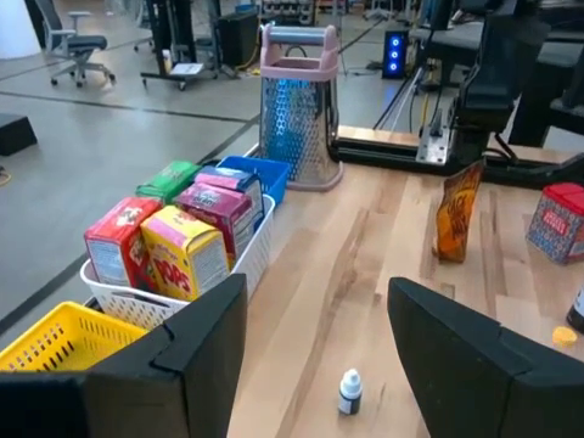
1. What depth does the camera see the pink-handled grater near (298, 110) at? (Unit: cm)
61.8
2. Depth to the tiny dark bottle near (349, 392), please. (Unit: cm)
32.5
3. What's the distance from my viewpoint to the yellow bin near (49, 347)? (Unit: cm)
36.6
